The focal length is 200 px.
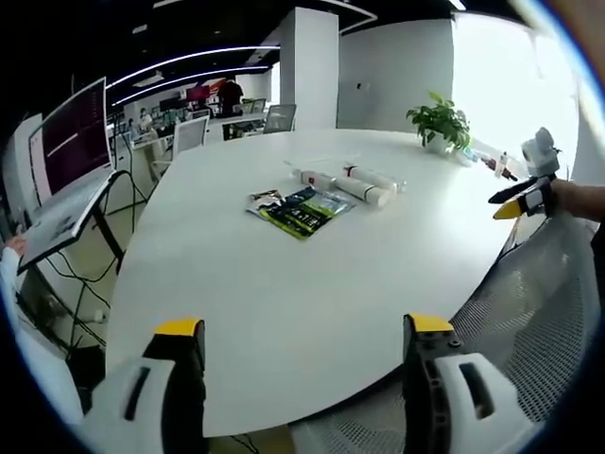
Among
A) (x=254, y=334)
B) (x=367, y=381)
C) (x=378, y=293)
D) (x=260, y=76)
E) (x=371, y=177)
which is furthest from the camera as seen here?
(x=260, y=76)

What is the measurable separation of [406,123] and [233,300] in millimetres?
3180

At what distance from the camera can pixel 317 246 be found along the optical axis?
0.990ft

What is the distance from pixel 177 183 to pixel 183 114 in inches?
181.81

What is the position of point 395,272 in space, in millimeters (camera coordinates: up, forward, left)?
(-64, 255, -125)

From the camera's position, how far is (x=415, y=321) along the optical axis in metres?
0.09

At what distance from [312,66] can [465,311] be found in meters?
3.24

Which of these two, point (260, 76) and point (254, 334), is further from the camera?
point (260, 76)

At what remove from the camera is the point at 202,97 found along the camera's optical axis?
3494 mm

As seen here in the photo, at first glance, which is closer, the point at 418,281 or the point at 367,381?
the point at 367,381

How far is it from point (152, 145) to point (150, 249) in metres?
2.63

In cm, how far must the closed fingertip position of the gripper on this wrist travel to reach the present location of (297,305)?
10.3

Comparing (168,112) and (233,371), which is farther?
(168,112)

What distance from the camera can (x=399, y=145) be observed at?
0.93m

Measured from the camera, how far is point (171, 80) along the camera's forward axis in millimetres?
3487

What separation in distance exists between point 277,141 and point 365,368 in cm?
93.2

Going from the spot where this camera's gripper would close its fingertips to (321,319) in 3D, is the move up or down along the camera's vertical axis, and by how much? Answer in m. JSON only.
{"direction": "down", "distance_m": 0.052}

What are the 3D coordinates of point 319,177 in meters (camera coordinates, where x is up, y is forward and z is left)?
(0.114, 0.448, -0.029)

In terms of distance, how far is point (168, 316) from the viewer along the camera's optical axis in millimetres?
190

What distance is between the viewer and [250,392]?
13.3 centimetres

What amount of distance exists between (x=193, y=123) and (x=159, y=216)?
1460 millimetres

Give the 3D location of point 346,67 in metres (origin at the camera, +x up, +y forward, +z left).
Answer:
(3.144, 2.953, -0.794)

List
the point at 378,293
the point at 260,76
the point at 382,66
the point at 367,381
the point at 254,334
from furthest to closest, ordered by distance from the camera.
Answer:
the point at 260,76
the point at 382,66
the point at 378,293
the point at 254,334
the point at 367,381

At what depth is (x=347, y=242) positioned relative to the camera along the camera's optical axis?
1.010 feet

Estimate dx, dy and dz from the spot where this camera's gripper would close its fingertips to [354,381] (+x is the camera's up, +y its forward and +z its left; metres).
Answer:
(-0.097, 0.020, -0.049)

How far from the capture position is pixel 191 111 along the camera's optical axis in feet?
11.49

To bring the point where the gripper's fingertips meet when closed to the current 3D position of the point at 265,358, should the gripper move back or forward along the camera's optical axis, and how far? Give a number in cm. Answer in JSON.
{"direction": "forward", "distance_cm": 4.1}
